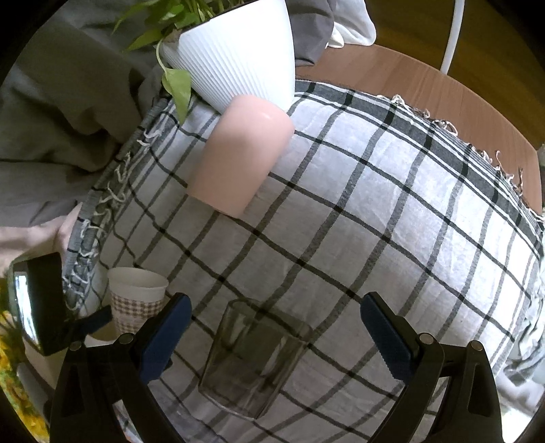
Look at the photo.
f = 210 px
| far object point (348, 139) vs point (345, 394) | point (348, 139) |
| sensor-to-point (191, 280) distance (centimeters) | 21.3 |
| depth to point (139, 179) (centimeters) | 26.9 |
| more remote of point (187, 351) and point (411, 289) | point (187, 351) |
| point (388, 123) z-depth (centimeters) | 19.7 |
